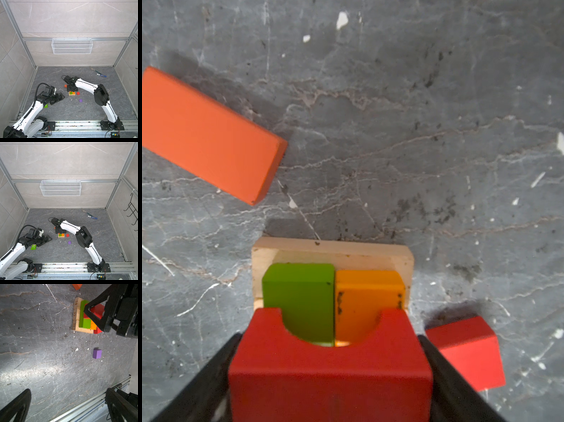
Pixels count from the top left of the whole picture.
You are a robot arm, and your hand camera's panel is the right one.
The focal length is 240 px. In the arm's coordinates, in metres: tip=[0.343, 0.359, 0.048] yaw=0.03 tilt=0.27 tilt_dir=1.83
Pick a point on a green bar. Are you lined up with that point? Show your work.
Green bar: pixel (299, 294)
Going straight down, the gripper lands at: (328, 336)
Offset right in the image ≈ -0.011 m
Offset up in the image ≈ 0.018 m
Image right, in the arm's axes = (cos(yaw), sin(yaw)) = (cos(0.03), sin(0.03)) = (1.000, 0.030)
Image up, in the arm's axes = (-sin(yaw), cos(yaw)) = (-0.030, 1.000)
Move = offset right × image right + offset up × image up = -0.011 × (1.000, 0.030) + 0.018 × (-0.030, 1.000) = (-0.012, 0.018) m
New position = tip + move = (0.343, 0.359) + (-0.012, 0.018) = (0.331, 0.377) m
Distance to move = √((-0.012)² + 0.018²) = 0.022 m
Lined up (within 0.02 m)? 0.022 ≥ 0.02, so no
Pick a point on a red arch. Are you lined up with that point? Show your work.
Red arch: pixel (329, 372)
Going straight down, the gripper lands at: (328, 336)
Offset right in the image ≈ 0.002 m
Offset up in the image ≈ 0.013 m, ignoring height (the point only appears below the landing spot because of the viewpoint)
Image right, in the arm's axes = (cos(yaw), sin(yaw)) = (cos(0.03), sin(0.03)) = (1.000, 0.030)
Image up, in the arm's axes = (-sin(yaw), cos(yaw)) = (-0.030, 1.000)
Move = offset right × image right + offset up × image up = 0.002 × (1.000, 0.030) + 0.013 × (-0.030, 1.000) = (0.002, 0.013) m
New position = tip + move = (0.343, 0.359) + (0.002, 0.013) = (0.345, 0.372) m
Distance to move = √(0.002² + 0.013²) = 0.013 m
Lined up (within 0.02 m)? 0.013 < 0.02, so yes
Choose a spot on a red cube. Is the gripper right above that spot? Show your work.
Red cube: pixel (469, 349)
Going straight down, the gripper lands at: (328, 336)
Offset right in the image ≈ 0.068 m
Offset up in the image ≈ -0.017 m
Image right, in the arm's axes = (cos(yaw), sin(yaw)) = (cos(0.03), sin(0.03)) = (1.000, 0.030)
Image up, in the arm's axes = (-sin(yaw), cos(yaw)) = (-0.030, 1.000)
Move = offset right × image right + offset up × image up = 0.068 × (1.000, 0.030) + (-0.017) × (-0.030, 1.000) = (0.069, -0.015) m
New position = tip + move = (0.343, 0.359) + (0.069, -0.015) = (0.412, 0.344) m
Distance to move = √(0.069² + (-0.015)²) = 0.071 m
Lined up (within 0.02 m)? 0.071 ≥ 0.02, so no
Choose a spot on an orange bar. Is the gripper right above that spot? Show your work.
Orange bar: pixel (368, 294)
Going straight down, the gripper lands at: (328, 336)
Offset right in the image ≈ 0.017 m
Offset up in the image ≈ 0.018 m
Image right, in the arm's axes = (cos(yaw), sin(yaw)) = (cos(0.03), sin(0.03)) = (1.000, 0.030)
Image up, in the arm's axes = (-sin(yaw), cos(yaw)) = (-0.030, 1.000)
Move = offset right × image right + offset up × image up = 0.017 × (1.000, 0.030) + 0.018 × (-0.030, 1.000) = (0.016, 0.019) m
New position = tip + move = (0.343, 0.359) + (0.016, 0.019) = (0.359, 0.378) m
Distance to move = √(0.016² + 0.019²) = 0.025 m
Lined up (within 0.02 m)? 0.025 ≥ 0.02, so no
